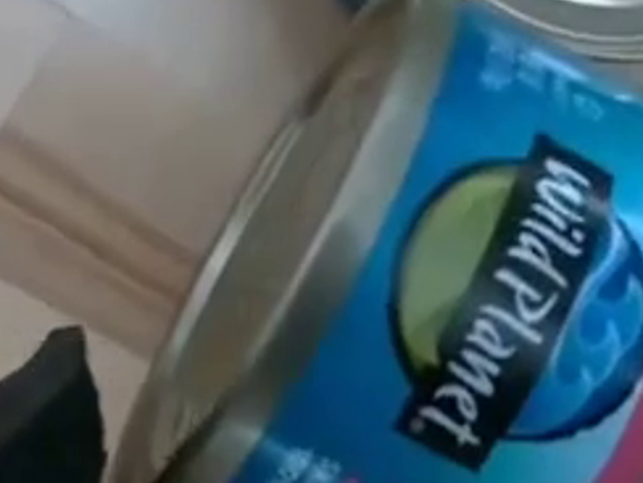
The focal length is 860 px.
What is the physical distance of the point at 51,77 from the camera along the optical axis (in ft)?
0.45

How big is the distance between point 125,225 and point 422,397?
3.28 inches

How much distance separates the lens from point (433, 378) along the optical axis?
72 millimetres

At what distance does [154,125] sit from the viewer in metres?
0.14

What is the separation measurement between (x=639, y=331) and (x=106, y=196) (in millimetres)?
93

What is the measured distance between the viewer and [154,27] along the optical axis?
0.14 m

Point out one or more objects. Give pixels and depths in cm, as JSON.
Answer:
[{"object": "tipped salmon can", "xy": [459, 344], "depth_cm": 7.2}]

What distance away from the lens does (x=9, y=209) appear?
138 mm

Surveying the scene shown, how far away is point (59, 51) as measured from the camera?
138 mm

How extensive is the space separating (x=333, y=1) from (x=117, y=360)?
72 millimetres

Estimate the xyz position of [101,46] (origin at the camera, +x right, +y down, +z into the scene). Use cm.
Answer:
(-3.6, -3.2, 13.9)

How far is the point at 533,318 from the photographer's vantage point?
7.3 cm

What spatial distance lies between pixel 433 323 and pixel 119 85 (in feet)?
0.29

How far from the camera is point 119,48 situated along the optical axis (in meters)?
0.14

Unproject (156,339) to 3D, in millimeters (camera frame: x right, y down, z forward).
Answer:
(-28, 17, 146)
